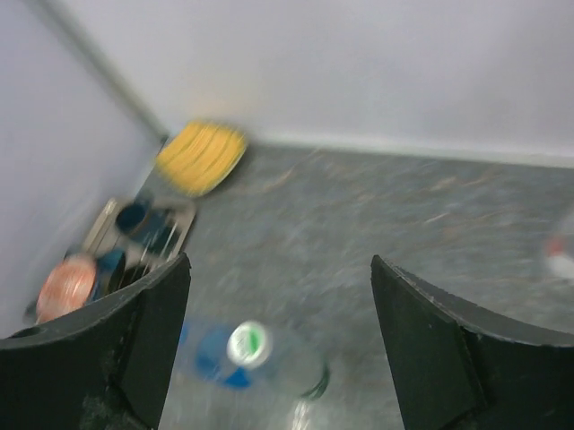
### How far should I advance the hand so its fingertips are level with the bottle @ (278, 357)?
1.0 in.

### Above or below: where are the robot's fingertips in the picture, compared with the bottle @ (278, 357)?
Above.

